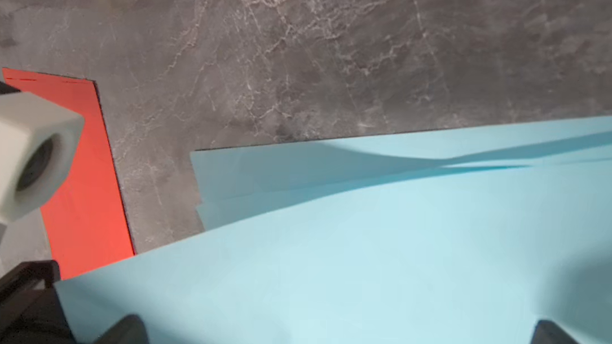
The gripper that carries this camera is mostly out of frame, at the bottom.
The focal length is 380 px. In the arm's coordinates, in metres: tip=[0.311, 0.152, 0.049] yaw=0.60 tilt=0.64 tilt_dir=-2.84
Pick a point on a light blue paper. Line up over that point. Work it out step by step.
Light blue paper: at (369, 319)
Where the gripper would land: (403, 262)
Offset right in the picture ≈ -0.009 m
Offset up in the picture ≈ -0.023 m
Picture right, in the arm's axes = (cos(yaw), sin(yaw)) = (cos(0.60), sin(0.60)) = (0.825, 0.565)
Picture up, in the arm's axes = (-sin(yaw), cos(yaw)) = (-0.565, 0.825)
Move = offset right * picture right + offset up * picture up = -0.009 * (0.825, 0.565) + (-0.023) * (-0.565, 0.825) = (0.006, -0.024) m
Target = tip + move = (0.311, 0.152) + (0.006, -0.024) = (0.317, 0.128) m
Distance to move = sqrt(0.006^2 + (-0.024)^2) = 0.025 m
Already lined up (within 0.02 m)? 0.025 >= 0.02, so no
